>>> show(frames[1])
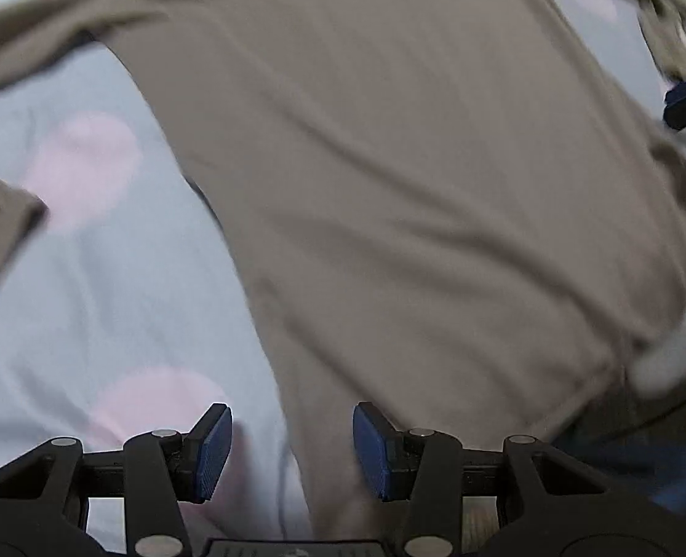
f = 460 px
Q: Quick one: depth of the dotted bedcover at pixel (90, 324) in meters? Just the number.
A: 0.180
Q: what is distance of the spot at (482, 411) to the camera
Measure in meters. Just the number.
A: 0.193
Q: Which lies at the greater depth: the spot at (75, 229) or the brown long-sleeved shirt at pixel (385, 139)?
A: brown long-sleeved shirt at pixel (385, 139)
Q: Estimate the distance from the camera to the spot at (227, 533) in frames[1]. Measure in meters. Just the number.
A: 0.157
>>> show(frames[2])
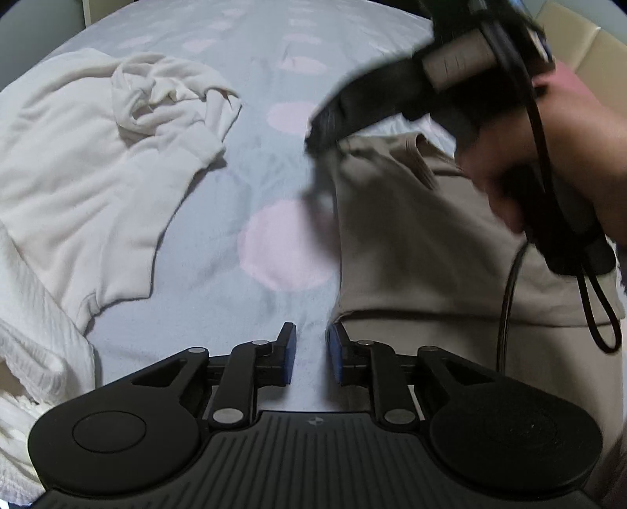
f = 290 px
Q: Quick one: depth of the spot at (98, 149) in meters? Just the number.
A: 0.177
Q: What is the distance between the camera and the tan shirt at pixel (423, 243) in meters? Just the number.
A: 0.190
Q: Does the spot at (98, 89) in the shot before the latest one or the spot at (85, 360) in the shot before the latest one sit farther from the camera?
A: spot at (98, 89) in the shot before the latest one
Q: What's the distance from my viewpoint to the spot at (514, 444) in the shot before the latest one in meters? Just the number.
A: 0.095
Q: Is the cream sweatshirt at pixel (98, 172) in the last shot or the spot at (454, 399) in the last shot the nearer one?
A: spot at (454, 399) in the last shot
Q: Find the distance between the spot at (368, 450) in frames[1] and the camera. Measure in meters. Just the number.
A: 0.118
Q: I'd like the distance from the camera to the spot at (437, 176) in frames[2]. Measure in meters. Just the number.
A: 0.257
